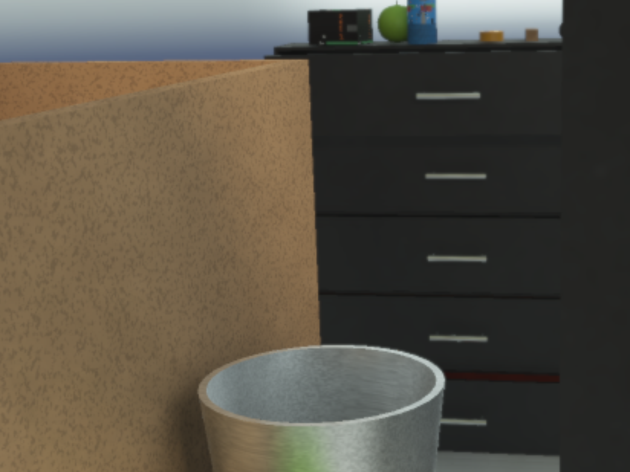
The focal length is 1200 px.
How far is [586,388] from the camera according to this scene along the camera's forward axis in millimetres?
1059

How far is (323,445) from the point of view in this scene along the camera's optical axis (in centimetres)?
39.8

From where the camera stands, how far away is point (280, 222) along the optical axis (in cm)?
55.7

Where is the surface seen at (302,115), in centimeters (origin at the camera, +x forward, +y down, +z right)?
(58.1, -5.8, -0.6)

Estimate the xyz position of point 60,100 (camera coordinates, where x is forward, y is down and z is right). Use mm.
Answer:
(624, -69, -129)

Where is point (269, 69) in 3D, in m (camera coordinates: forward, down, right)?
(0.539, -0.074, -0.020)

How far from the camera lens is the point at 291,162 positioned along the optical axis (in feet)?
1.86

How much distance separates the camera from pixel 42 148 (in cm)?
36.2

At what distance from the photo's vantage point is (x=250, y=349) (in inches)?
20.66

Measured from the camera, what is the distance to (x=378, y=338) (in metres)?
2.54

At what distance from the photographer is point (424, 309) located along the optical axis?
2.50 meters

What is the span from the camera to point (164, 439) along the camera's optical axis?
0.45m
